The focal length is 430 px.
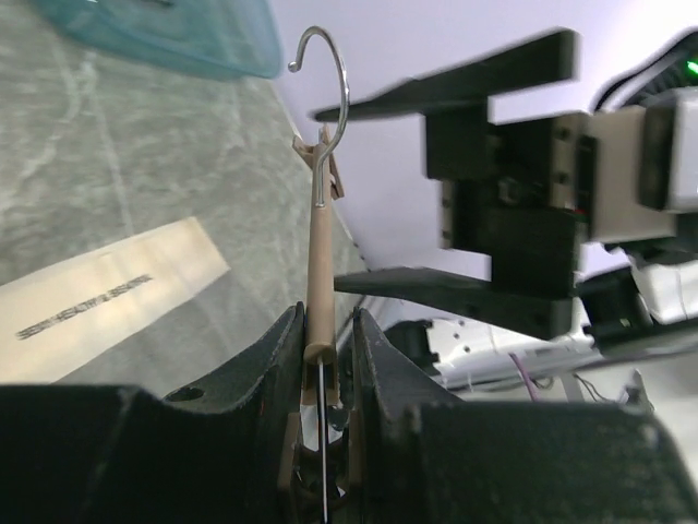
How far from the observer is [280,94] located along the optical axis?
774 millimetres

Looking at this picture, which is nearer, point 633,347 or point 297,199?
point 633,347

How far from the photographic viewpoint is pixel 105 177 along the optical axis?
410 millimetres

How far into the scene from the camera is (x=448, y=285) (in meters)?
0.220

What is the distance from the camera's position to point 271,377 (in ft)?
0.283

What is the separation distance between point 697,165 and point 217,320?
0.428m

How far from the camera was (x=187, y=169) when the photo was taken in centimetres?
50.8

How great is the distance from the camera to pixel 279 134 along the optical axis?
28.43 inches

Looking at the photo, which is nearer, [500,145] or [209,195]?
[500,145]

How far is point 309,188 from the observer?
74.9 centimetres

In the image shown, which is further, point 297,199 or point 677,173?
point 297,199

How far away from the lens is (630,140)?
178 mm

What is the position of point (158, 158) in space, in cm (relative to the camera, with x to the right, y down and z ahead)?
(-21.1, -11.9, 47.5)

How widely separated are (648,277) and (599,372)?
44.0cm

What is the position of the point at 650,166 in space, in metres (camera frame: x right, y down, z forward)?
(0.121, -0.039, 0.169)

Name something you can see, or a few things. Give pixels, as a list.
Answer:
- hanger (320, 280)
- wire hook (345, 94)

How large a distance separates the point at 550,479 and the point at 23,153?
1.452ft

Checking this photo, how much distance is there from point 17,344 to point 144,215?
0.172 meters
